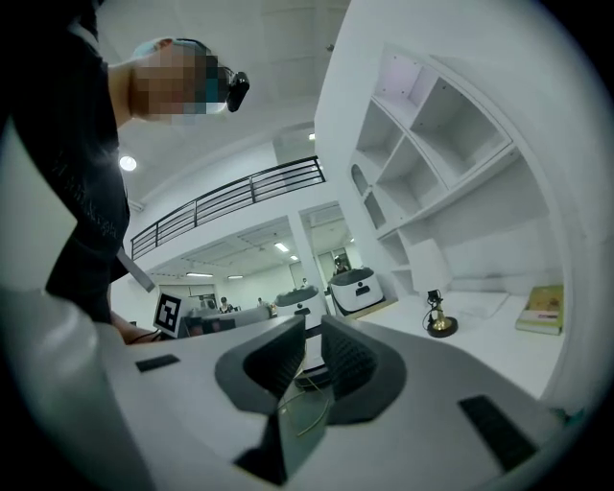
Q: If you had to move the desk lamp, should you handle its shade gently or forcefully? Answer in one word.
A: Gently
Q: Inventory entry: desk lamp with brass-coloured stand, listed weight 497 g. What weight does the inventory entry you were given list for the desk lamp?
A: 497 g
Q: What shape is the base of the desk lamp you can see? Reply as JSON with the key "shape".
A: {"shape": "round"}
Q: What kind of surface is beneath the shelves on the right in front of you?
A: A white desk
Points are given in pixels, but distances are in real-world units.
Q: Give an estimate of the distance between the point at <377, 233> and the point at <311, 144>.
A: 12.7 feet.
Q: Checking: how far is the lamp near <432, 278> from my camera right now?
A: 1.4 feet.
